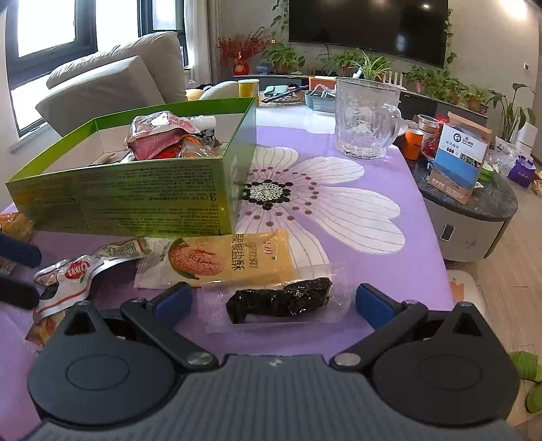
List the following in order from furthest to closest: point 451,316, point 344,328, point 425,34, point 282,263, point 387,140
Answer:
point 425,34
point 387,140
point 282,263
point 344,328
point 451,316

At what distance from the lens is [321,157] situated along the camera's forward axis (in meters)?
0.301

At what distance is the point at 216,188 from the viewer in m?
0.158

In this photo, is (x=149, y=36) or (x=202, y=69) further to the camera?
(x=202, y=69)

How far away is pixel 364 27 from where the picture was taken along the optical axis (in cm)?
165.2

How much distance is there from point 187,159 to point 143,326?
4.19 inches

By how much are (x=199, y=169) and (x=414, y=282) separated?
161mm

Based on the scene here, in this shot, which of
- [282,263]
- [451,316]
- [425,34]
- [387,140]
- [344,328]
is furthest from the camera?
[425,34]

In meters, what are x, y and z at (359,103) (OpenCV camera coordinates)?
(0.104, -0.147, 0.268)

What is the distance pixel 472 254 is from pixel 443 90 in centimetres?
200.2

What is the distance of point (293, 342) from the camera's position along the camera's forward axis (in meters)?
0.124

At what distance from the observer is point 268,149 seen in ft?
1.053

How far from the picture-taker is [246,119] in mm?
232

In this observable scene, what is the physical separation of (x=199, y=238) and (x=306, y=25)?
2455 millimetres

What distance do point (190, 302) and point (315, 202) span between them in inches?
5.70

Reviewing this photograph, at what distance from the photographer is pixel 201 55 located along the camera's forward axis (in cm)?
182.8

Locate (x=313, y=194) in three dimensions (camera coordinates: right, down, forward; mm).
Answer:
(38, -29, 236)

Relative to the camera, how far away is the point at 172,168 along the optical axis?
14.9 cm

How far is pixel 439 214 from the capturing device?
595 mm

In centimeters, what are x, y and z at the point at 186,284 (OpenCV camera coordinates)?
(-4.5, 3.1, 12.1)

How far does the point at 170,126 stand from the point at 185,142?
0.022 meters

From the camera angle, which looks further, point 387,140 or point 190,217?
point 387,140

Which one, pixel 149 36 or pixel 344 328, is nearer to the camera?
pixel 344 328
